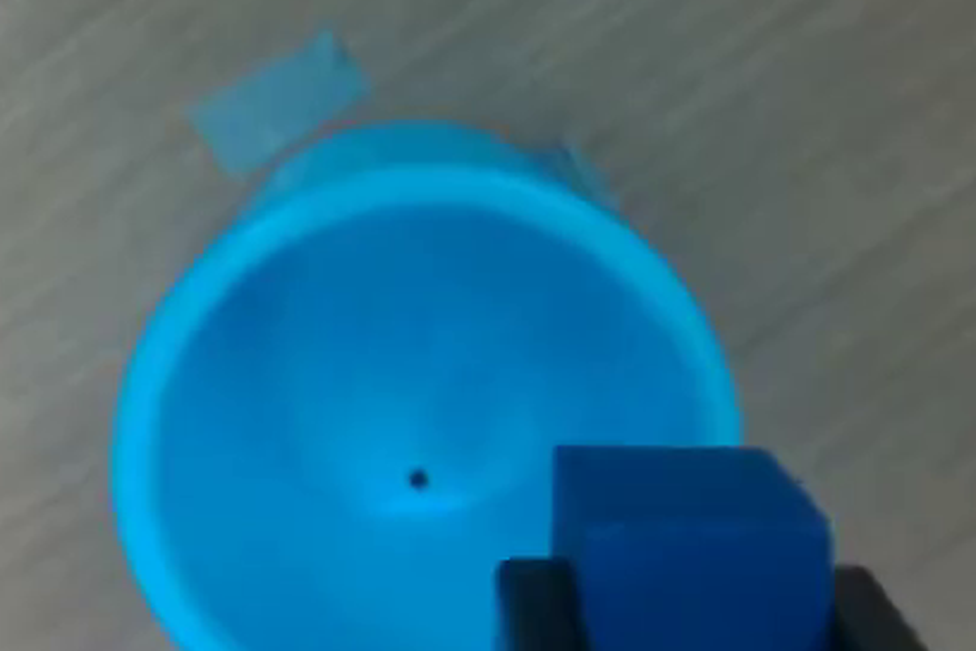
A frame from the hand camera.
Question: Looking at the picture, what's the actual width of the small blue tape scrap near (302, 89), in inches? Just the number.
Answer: 0.6

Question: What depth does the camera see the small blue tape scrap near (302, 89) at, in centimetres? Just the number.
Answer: 29.4

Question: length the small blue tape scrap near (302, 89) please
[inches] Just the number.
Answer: 1.3

